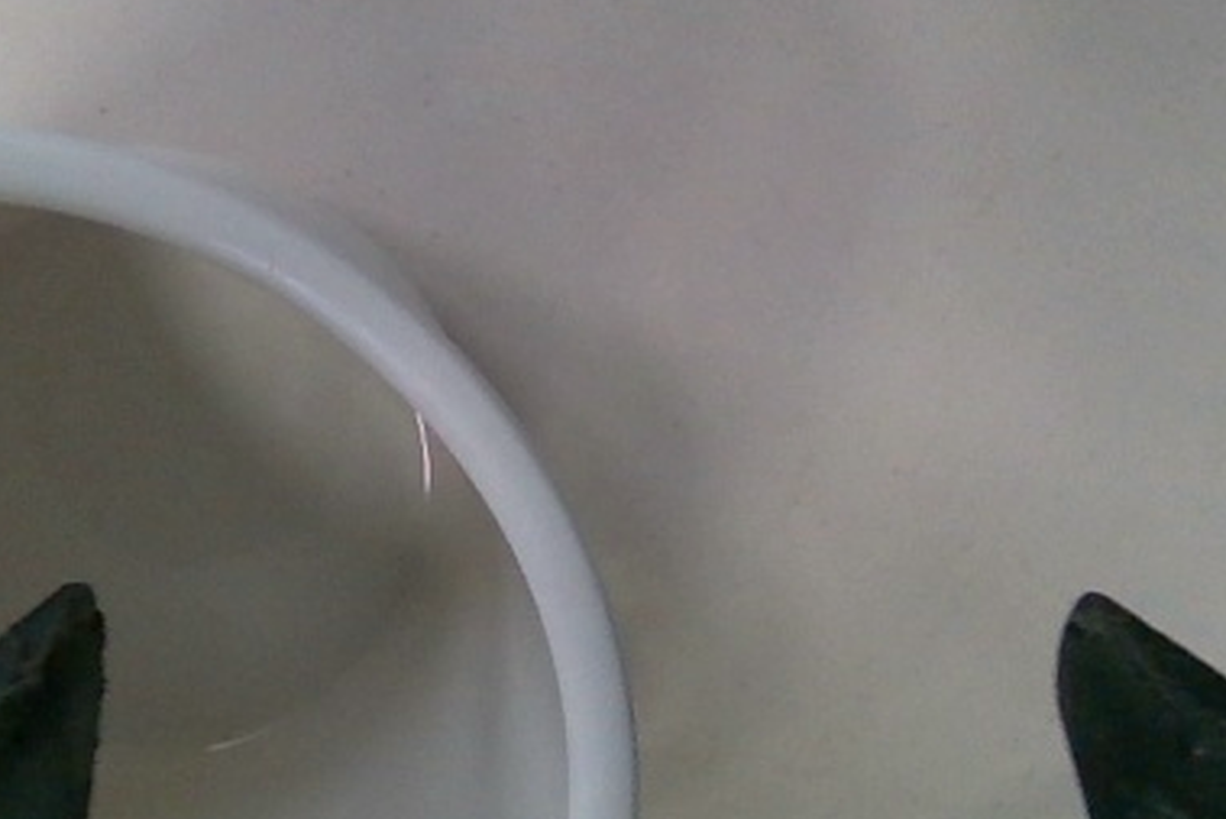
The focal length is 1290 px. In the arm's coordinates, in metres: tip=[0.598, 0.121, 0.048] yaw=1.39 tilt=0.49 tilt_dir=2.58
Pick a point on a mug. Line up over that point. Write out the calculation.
Mug: at (328, 713)
Spot straight below the gripper: (577, 628)
Gap right in the image ≈ -0.012 m
Gap up in the image ≈ -0.033 m
Image right, in the arm's axes = (cos(yaw), sin(yaw)) = (cos(1.39), sin(1.39)) = (0.180, 0.984)
Image up, in the arm's axes = (-sin(yaw), cos(yaw)) = (-0.984, 0.180)
Move = gap right * image right + gap up * image up = -0.012 * (0.180, 0.984) + (-0.033) * (-0.984, 0.180) = (0.030, -0.018) m
New position = tip + move = (0.598, 0.121) + (0.030, -0.018) = (0.628, 0.103) m
Distance to move = sqrt(0.030^2 + (-0.018)^2) = 0.035 m
Lined up before the move (within 0.02 m)? 0.035 >= 0.02, so no
